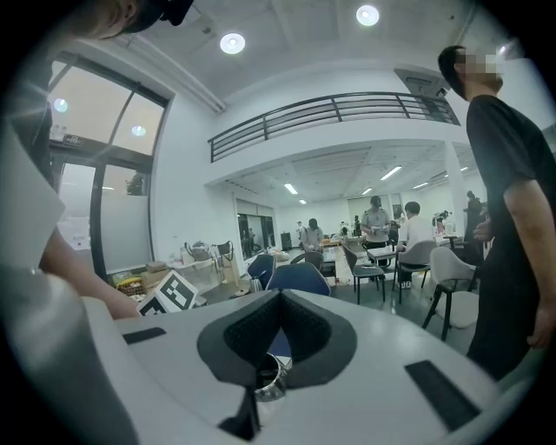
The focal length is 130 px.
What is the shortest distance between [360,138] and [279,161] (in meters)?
1.650

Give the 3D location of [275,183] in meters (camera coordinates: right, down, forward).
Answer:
(-0.133, -1.419, 4.614)

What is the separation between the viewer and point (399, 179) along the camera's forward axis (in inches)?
185.54

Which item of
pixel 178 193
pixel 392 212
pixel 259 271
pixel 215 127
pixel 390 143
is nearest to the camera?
pixel 259 271

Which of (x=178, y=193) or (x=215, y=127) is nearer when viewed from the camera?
(x=178, y=193)

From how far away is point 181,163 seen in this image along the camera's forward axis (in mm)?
2462

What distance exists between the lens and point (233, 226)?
408.6cm

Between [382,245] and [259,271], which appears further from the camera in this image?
[382,245]

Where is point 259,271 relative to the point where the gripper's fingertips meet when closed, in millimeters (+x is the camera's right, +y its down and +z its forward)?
(-241, 542, 1443)

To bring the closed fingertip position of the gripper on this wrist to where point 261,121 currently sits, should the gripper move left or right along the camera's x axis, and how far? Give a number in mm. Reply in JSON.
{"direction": "left", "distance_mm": 449}

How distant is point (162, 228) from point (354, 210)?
815.1 cm

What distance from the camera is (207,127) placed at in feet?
10.329

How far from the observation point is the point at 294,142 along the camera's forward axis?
7.639 feet

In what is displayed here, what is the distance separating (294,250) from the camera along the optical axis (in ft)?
23.752

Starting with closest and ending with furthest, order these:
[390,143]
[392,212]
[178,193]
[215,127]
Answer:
[390,143]
[178,193]
[215,127]
[392,212]

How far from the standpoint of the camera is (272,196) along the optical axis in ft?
21.200

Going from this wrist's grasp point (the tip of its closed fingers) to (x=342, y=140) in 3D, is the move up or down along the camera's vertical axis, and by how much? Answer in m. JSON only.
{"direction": "up", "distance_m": 1.579}

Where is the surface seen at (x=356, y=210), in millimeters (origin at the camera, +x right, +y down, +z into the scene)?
(4370, -705, 6815)

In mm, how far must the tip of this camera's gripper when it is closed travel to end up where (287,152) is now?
2687

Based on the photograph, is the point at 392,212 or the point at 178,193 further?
the point at 392,212

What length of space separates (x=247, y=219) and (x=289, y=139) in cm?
382.9

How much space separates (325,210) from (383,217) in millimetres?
4715

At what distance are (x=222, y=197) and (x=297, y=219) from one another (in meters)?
4.574

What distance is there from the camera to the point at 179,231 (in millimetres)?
2389

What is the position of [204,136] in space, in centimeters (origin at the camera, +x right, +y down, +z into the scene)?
(-215.6, -248.6, 308.1)

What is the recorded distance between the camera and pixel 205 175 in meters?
3.067

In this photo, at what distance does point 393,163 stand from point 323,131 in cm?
304.6
